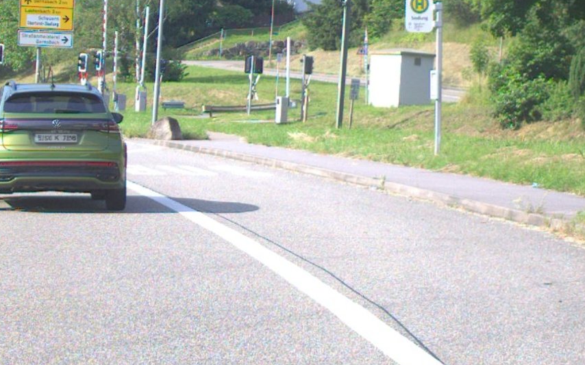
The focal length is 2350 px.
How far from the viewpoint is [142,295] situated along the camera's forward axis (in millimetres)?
16852

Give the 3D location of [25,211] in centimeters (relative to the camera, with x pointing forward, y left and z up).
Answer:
(2679, 306, -33)

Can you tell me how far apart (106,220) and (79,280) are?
736cm

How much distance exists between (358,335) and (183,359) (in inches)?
67.5

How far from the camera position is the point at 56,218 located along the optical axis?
84.1ft

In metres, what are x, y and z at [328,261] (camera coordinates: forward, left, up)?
(20.14, -0.31, -0.67)

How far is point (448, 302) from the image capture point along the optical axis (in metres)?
16.7

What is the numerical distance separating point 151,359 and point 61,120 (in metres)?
13.1

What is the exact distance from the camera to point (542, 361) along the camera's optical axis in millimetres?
13507

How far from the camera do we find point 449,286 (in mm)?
18138

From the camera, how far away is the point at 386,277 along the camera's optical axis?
61.6ft

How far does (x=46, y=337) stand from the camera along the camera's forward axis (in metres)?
14.2

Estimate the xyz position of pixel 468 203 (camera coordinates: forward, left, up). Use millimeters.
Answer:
(30304, -2249, -264)

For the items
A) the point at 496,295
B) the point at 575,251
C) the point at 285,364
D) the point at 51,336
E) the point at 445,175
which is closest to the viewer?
the point at 285,364

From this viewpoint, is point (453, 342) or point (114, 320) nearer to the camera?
point (453, 342)

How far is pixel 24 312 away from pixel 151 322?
102 cm

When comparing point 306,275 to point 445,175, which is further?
point 445,175

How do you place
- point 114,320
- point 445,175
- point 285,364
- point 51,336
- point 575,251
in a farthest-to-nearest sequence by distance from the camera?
point 445,175 → point 575,251 → point 114,320 → point 51,336 → point 285,364

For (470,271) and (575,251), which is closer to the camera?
(470,271)

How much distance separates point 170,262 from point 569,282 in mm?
3315

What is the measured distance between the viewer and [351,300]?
16.6 m

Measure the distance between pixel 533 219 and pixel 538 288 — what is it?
899 cm

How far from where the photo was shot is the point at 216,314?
15.6 meters
